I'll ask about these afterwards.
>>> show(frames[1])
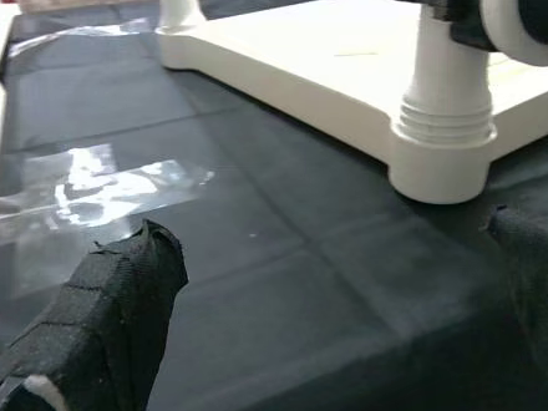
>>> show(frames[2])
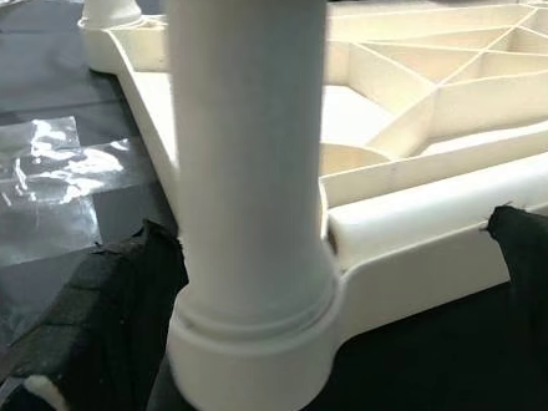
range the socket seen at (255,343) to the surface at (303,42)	8 cm
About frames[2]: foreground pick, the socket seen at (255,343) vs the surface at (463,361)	The socket seen at (255,343)
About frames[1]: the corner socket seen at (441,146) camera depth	24 cm
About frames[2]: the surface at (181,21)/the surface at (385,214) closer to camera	The surface at (181,21)
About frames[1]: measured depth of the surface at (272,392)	17 cm
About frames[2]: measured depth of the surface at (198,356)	14 cm
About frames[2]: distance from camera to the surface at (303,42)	10 cm
